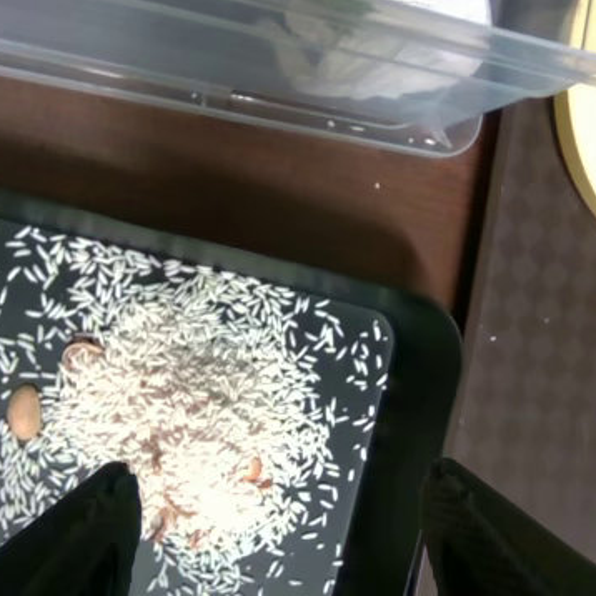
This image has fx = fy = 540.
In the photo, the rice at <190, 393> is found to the left of the gripper.
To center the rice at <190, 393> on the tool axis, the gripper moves 33 millimeters left and 58 millimeters down.
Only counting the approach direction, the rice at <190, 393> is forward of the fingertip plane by 107 millimeters.
